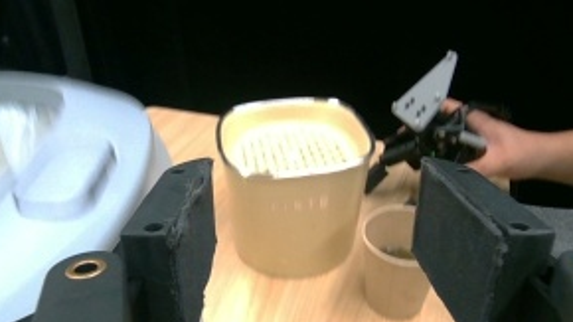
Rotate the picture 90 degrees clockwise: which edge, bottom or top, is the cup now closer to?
Bottom.
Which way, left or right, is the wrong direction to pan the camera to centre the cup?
Left.
